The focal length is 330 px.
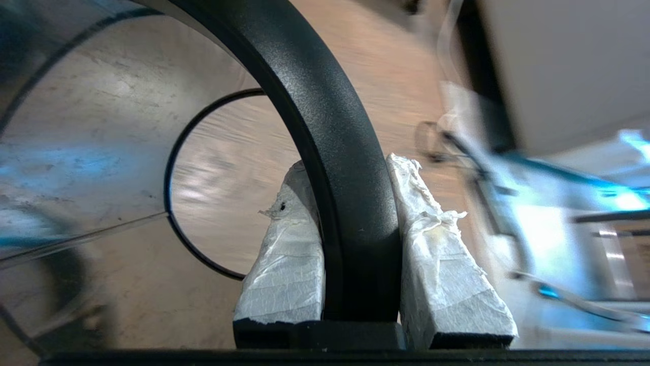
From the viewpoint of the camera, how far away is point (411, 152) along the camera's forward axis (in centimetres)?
106.8
